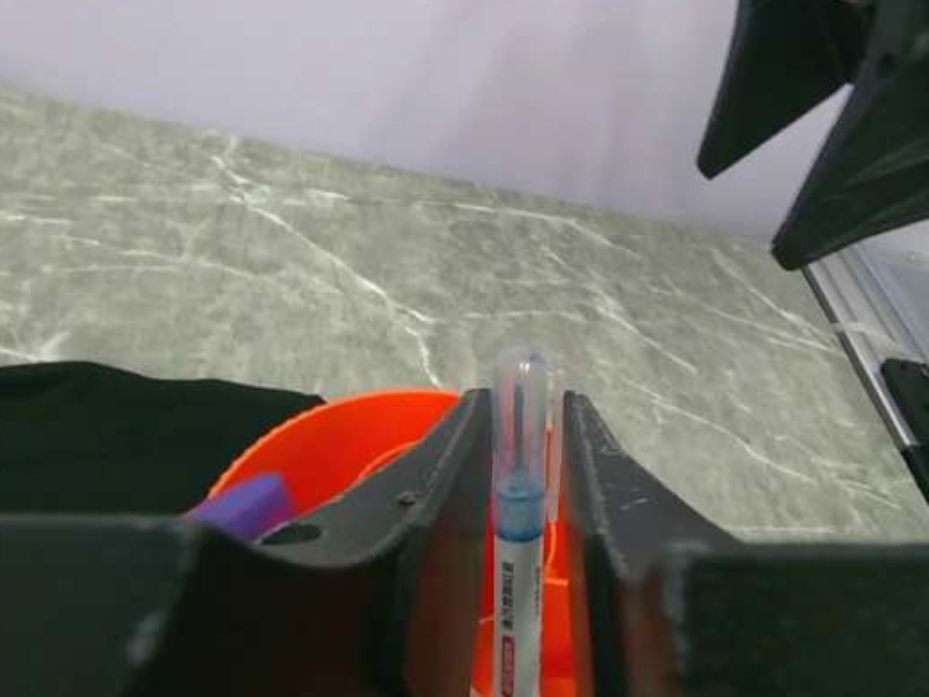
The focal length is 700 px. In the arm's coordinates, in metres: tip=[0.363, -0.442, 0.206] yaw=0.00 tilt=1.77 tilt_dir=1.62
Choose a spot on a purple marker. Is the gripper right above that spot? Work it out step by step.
Purple marker: at (239, 503)
Where the gripper would land: (525, 416)
Offset right in the image ≈ -0.060 m
Offset up in the image ≈ -0.007 m
Image right, in the arm's axes = (cos(yaw), sin(yaw)) = (cos(0.00), sin(0.00)) = (1.000, 0.000)
Image up, in the arm's axes = (-sin(yaw), cos(yaw)) = (0.000, 1.000)
Move = offset right · image right + offset up · image up = -0.060 · (1.000, 0.000) + (-0.007) · (0.000, 1.000) = (-0.060, -0.007) m
New position = tip + move = (0.363, -0.442) + (-0.060, -0.007) = (0.303, -0.449) m
Length of the move = √((-0.060)² + (-0.007)²) = 0.060 m
Lined up (within 0.02 m)? 0.060 ≥ 0.02, so no
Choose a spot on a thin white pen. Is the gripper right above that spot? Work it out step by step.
Thin white pen: at (517, 508)
Where the gripper would land: (525, 416)
Offset right in the image ≈ 0.002 m
Offset up in the image ≈ -0.010 m
Image right, in the arm's axes = (cos(yaw), sin(yaw)) = (cos(0.00), sin(0.00)) = (1.000, 0.000)
Image up, in the arm's axes = (-sin(yaw), cos(yaw)) = (0.000, 1.000)
Move = offset right · image right + offset up · image up = 0.002 · (1.000, 0.000) + (-0.010) · (0.000, 1.000) = (0.002, -0.010) m
New position = tip + move = (0.363, -0.442) + (0.002, -0.010) = (0.365, -0.452) m
Length of the move = √(0.002² + (-0.010)²) = 0.010 m
Lined up (within 0.02 m)? 0.010 < 0.02, so yes
